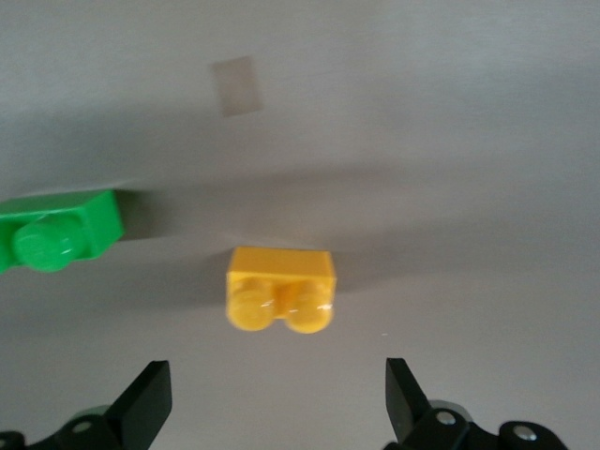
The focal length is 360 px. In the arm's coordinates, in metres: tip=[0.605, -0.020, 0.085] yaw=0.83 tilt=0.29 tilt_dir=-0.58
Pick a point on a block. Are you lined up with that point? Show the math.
Block: pixel (280, 288)
Spot straight below the gripper: (280, 305)
Error right in the image ≈ 0.000 m
Error up in the image ≈ 0.007 m
Image right, in the arm's axes = (cos(yaw), sin(yaw)) = (cos(0.83), sin(0.83)) = (0.675, 0.738)
Image up, in the arm's axes = (-sin(yaw), cos(yaw)) = (-0.738, 0.675)
Move = error right × image right + error up × image up = 0.000 × (0.675, 0.738) + 0.007 × (-0.738, 0.675) = (-0.005, 0.005) m
New position = tip + move = (0.605, -0.020) + (-0.005, 0.005) = (0.600, -0.015) m
Length of the move = √((-0.005)² + 0.005²) = 0.007 m
Lined up (within 0.02 m)? 0.007 < 0.02, so yes
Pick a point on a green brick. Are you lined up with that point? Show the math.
Green brick: pixel (61, 233)
Spot straight below the gripper: (280, 305)
Error right in the image ≈ -0.108 m
Error up in the image ≈ 0.052 m
Image right, in the arm's axes = (cos(yaw), sin(yaw)) = (cos(0.83), sin(0.83)) = (0.675, 0.738)
Image up, in the arm's axes = (-sin(yaw), cos(yaw)) = (-0.738, 0.675)
Move = error right × image right + error up × image up = -0.108 × (0.675, 0.738) + 0.052 × (-0.738, 0.675) = (-0.111, -0.045) m
New position = tip + move = (0.605, -0.020) + (-0.111, -0.045) = (0.494, -0.065) m
Length of the move = √((-0.111)² + (-0.045)²) = 0.120 m
Lined up (within 0.02 m)? 0.120 ≥ 0.02, so no
